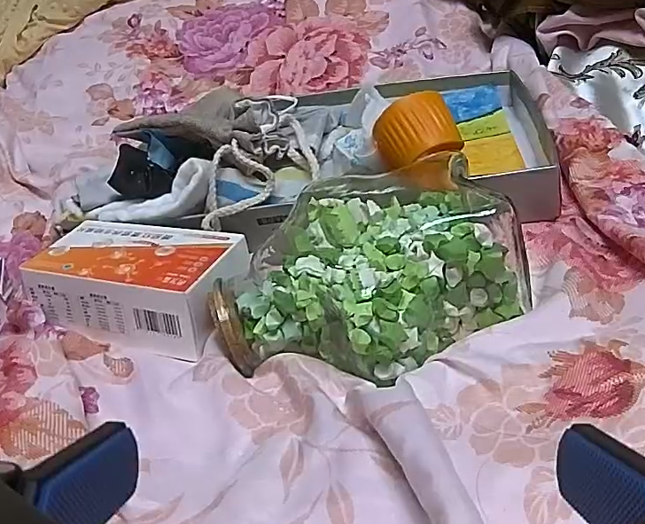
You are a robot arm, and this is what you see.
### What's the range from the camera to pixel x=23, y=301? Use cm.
About 39.1 centimeters.

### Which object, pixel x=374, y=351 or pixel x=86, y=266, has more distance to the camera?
Pixel x=86, y=266.

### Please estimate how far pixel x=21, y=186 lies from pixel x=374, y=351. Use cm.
About 46.5 centimeters.

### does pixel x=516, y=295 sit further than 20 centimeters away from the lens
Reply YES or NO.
YES.

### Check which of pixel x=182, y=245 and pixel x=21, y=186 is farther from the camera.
Pixel x=21, y=186.

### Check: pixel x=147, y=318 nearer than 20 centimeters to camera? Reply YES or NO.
NO.

